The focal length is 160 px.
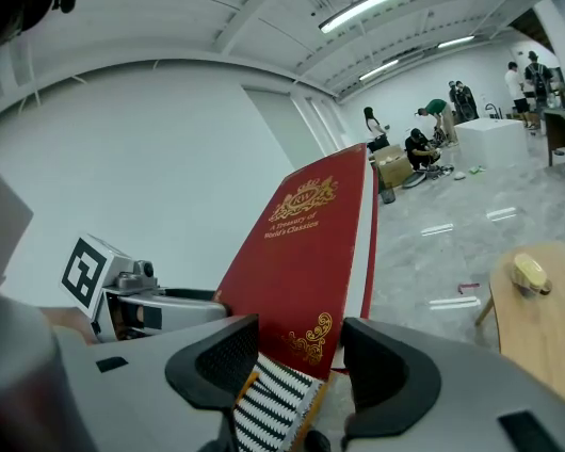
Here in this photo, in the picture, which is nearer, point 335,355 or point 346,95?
point 335,355

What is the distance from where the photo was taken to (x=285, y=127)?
93.23 inches

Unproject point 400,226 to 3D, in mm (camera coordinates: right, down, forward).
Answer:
(1334, -15, 1561)

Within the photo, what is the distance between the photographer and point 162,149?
979mm

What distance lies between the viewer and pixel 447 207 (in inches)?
50.30

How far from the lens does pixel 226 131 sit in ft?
4.549

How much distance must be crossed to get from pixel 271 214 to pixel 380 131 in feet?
13.781

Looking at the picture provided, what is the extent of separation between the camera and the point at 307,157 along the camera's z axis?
2570mm

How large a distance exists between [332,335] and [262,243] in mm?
96

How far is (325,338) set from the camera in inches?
2.85

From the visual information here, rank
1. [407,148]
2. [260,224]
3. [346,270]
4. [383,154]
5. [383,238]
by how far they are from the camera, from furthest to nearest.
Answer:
[383,154]
[407,148]
[383,238]
[260,224]
[346,270]

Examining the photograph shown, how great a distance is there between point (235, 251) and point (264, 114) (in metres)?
2.023

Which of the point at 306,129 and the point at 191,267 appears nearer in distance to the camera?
the point at 191,267

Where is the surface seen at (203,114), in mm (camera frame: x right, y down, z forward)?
(-723, -1000, 1254)

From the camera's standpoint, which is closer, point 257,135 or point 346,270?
point 346,270

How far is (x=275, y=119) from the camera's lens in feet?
7.381

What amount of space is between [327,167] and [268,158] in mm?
1660

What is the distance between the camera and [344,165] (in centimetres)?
14.8

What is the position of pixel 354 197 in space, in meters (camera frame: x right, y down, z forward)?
(0.056, -0.023, 0.119)

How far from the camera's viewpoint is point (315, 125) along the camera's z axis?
3.043 m

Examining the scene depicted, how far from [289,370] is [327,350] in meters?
0.773

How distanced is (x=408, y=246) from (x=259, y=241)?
1641 millimetres

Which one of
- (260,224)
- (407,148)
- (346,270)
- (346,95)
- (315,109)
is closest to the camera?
(346,270)
